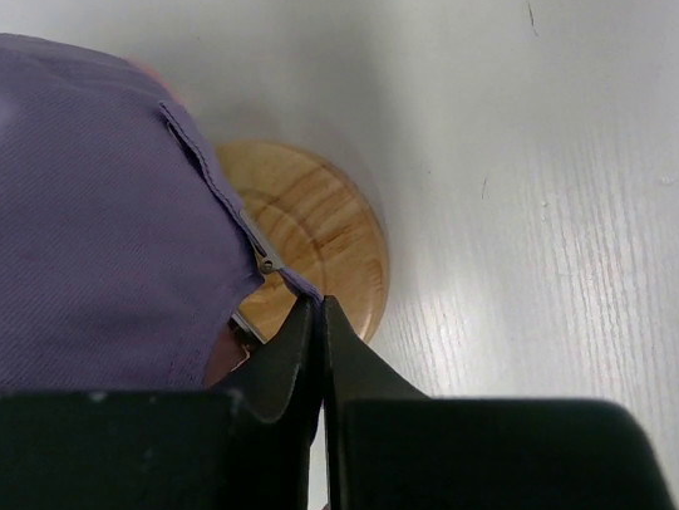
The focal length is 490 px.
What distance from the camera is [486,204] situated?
0.265 m

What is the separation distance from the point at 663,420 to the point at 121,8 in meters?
0.399

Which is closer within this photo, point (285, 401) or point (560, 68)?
point (285, 401)

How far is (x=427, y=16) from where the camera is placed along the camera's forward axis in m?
0.259

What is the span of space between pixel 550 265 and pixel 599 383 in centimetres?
7.0

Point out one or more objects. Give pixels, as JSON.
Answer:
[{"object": "wooden stand", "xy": [313, 236]}]

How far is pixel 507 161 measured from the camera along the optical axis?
0.259m

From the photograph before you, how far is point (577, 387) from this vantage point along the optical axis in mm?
271

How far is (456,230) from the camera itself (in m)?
0.271

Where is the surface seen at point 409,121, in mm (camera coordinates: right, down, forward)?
(37, -73, 268)

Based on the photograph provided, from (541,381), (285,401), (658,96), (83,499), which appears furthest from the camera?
(541,381)

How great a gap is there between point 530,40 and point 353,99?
0.096 metres

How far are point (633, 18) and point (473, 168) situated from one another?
0.334ft

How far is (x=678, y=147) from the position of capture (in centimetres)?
23.9

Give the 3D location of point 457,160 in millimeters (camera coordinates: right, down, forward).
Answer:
(62, -51, 265)

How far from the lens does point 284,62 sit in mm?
283

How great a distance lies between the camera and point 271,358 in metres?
0.096

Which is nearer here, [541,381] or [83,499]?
[83,499]
